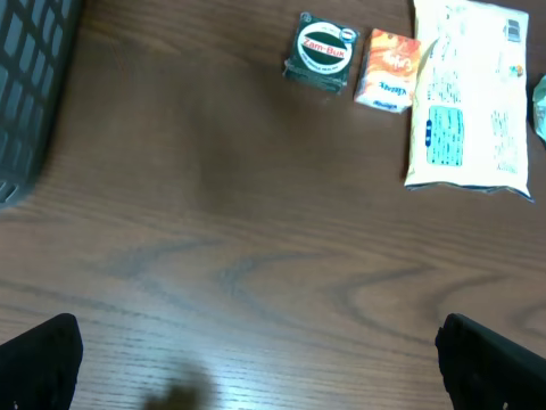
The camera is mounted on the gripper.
Would a coin placed midway between the barcode and the green packet seen at [317, 64] be on the left of the green packet seen at [317, 64] in the photo?

no

To crop away whatever lies beyond the green packet seen at [317, 64], on the side opposite the barcode, which edge of the image would you trim, right or left?

left

